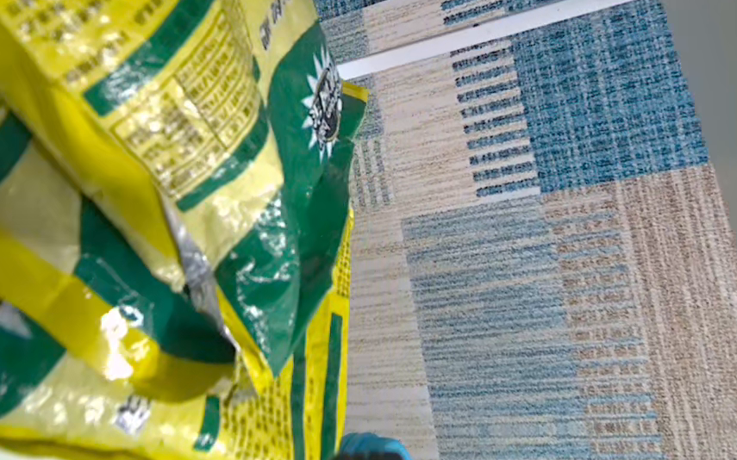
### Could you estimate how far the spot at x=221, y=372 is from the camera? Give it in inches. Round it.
around 6 in

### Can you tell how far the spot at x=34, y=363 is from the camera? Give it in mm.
around 115 mm

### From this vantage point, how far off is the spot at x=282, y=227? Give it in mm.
around 136 mm

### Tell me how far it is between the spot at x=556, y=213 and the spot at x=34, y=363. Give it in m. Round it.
around 0.50 m

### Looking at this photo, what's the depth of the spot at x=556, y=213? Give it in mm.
around 551 mm

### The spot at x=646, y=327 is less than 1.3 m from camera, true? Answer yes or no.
yes

